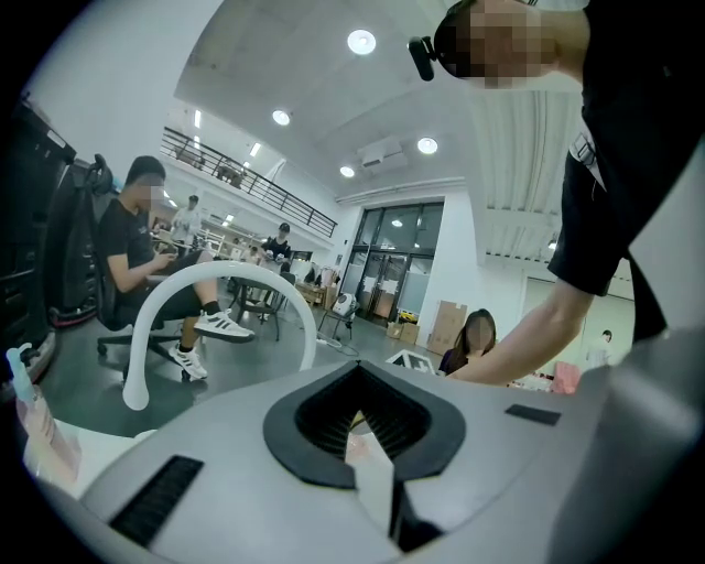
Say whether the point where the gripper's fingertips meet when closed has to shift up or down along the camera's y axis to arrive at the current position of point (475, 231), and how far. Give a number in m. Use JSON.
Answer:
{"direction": "up", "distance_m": 0.871}

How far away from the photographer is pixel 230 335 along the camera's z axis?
0.607 m

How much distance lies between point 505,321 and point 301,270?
748.1 cm

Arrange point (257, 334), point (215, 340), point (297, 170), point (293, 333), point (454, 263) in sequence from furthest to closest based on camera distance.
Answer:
point (297, 170) > point (454, 263) > point (293, 333) > point (257, 334) > point (215, 340)

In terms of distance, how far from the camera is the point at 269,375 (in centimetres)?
116.4

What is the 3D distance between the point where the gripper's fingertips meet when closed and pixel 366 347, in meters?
2.871

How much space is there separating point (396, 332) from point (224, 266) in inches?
173.50

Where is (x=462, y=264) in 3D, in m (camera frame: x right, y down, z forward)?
(2.785, -0.397, 3.858)

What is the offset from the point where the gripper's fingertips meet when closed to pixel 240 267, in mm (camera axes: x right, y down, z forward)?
(-114, -66, 28)

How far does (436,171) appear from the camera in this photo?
4.378 metres

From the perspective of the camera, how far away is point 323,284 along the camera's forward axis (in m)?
6.431

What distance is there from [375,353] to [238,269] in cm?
279.5

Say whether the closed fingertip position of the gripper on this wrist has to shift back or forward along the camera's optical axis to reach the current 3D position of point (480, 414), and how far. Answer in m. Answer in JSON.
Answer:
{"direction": "back", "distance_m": 0.067}

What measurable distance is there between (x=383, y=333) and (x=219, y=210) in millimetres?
7067

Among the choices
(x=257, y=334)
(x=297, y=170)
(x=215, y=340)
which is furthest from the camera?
(x=297, y=170)

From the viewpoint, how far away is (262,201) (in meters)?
4.824

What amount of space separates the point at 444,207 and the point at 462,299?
2.777 metres

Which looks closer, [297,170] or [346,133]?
[346,133]

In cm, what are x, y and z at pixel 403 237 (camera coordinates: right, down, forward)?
(169.5, -147.2, 547.6)

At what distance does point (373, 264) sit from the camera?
5.954 meters

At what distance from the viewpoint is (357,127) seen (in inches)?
154.04

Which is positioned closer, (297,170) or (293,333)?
(293,333)

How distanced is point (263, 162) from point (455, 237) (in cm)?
806.1

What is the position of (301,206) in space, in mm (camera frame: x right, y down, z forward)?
(-2031, -2841, 5939)

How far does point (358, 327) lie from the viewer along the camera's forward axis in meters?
4.196

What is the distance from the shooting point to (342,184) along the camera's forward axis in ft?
21.881
